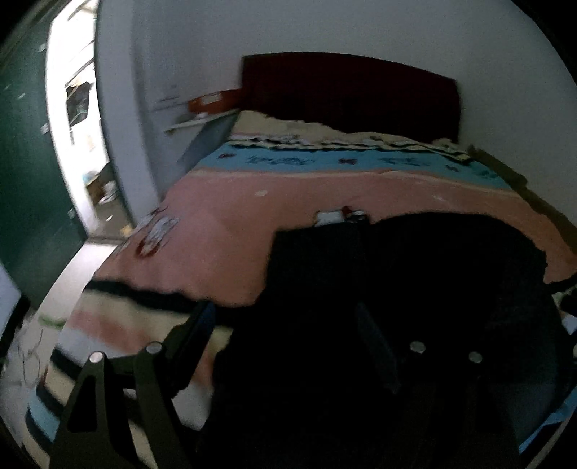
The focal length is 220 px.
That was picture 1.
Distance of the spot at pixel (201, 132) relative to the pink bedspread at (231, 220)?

around 88.4 cm

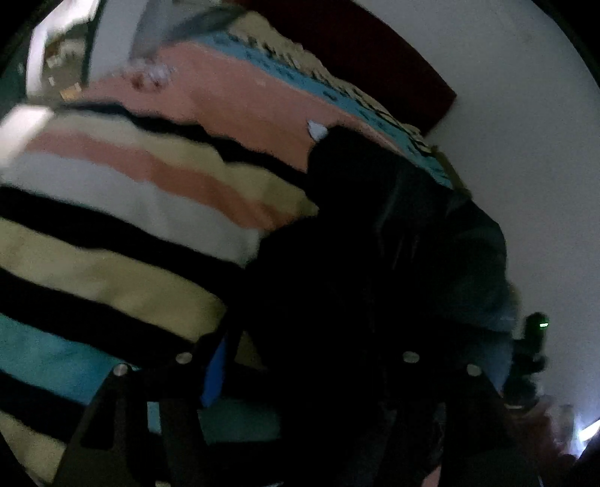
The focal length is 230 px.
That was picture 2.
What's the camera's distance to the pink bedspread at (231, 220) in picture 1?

around 46.1 cm

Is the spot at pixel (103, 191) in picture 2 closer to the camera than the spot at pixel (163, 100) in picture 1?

yes

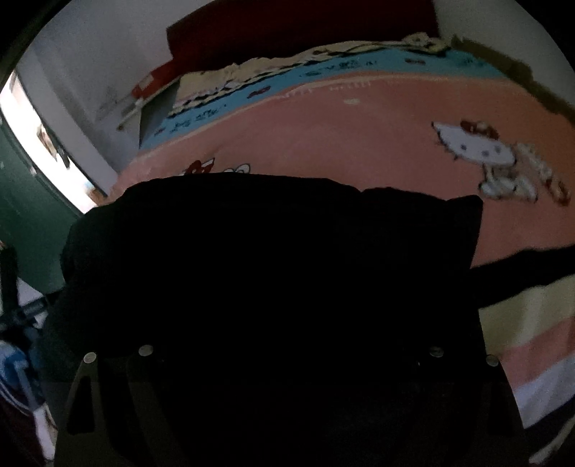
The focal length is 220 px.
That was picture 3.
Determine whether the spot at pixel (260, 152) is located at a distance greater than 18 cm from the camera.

yes

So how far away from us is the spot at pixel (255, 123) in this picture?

around 43.9 cm

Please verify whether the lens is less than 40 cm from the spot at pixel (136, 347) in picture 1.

yes

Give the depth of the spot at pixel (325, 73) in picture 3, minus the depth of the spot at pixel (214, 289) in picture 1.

23.1 cm

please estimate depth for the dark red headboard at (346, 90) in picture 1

around 104.9 cm

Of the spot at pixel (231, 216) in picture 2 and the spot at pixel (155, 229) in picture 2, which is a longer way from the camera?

the spot at pixel (231, 216) in picture 2

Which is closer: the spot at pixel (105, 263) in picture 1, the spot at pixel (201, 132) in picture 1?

the spot at pixel (105, 263) in picture 1

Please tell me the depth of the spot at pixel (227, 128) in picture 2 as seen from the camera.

around 29.3 cm

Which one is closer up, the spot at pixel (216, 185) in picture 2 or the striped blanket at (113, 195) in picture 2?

the striped blanket at (113, 195) in picture 2

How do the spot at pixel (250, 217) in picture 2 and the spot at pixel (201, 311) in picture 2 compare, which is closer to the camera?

the spot at pixel (201, 311) in picture 2

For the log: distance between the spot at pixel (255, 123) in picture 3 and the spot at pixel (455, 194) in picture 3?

around 41.9 cm

